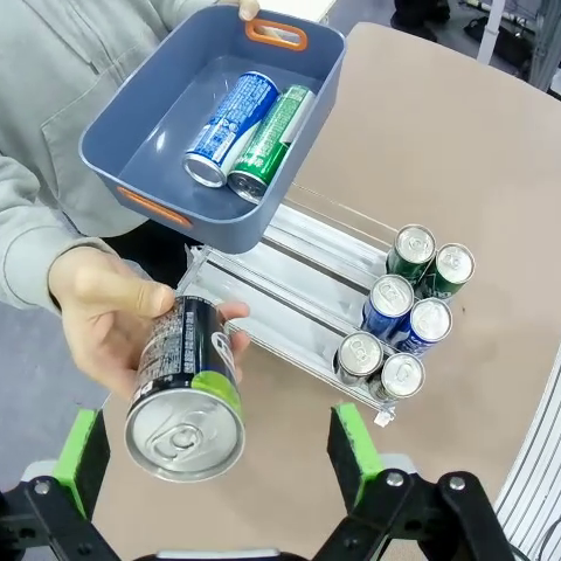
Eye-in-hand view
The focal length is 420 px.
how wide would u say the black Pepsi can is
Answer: 0.047 m
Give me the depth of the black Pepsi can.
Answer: 0.183 m
